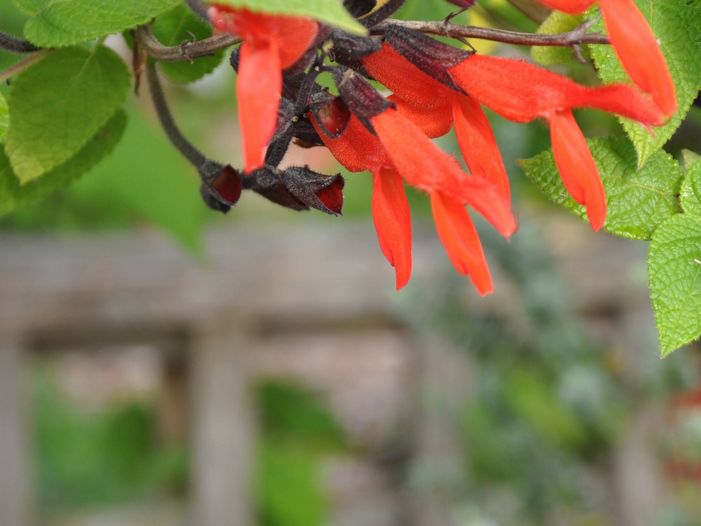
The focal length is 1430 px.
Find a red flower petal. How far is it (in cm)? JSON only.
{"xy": [543, 92], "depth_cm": 22.3}
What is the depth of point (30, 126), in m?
0.256
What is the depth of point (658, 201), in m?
0.246
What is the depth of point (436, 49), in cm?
21.7
